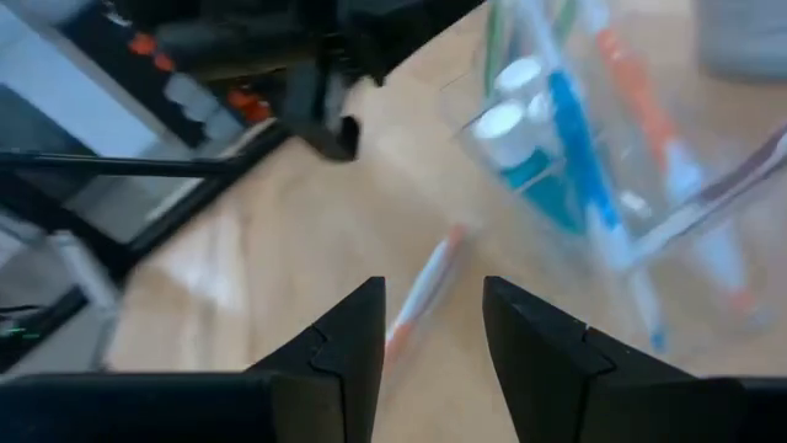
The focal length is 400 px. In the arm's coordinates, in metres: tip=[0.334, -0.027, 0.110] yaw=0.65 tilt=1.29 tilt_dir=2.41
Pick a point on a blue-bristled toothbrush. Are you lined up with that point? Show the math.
Blue-bristled toothbrush: at (610, 239)
Going straight down, the gripper lands at: (562, 435)
Gap right in the picture ≈ 0.050 m
Gap up in the picture ≈ 0.029 m
Picture right, in the arm's axes = (cos(yaw), sin(yaw)) = (cos(0.65), sin(0.65)) = (0.796, 0.605)
Picture up, in the arm's axes = (-sin(yaw), cos(yaw)) = (-0.605, 0.796)
Move = gap right * picture right + gap up * picture up = 0.050 * (0.796, 0.605) + 0.029 * (-0.605, 0.796) = (0.022, 0.053) m
Goal = tip + move = (0.334, -0.027) + (0.022, 0.053) = (0.356, 0.026) m
Length of the move = sqrt(0.022^2 + 0.053^2) = 0.057 m
Lined up (within 0.02 m)? 0.057 >= 0.02, so no
